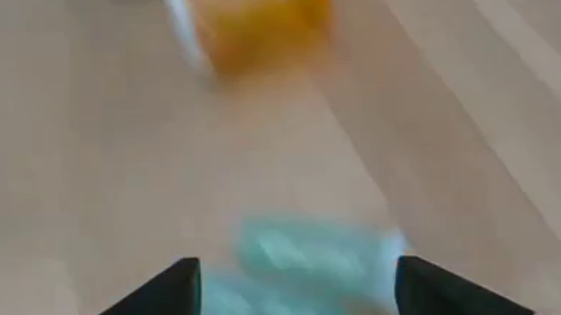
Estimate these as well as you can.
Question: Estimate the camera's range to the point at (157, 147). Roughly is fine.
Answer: About 22 centimetres.

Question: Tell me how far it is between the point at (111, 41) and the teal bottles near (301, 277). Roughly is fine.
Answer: About 16 centimetres.

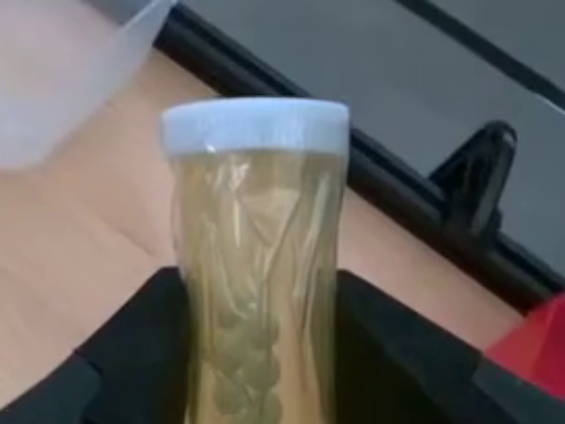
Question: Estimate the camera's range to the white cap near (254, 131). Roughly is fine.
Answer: About 10 centimetres.

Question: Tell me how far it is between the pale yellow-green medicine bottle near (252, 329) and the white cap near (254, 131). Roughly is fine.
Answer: About 3 centimetres.

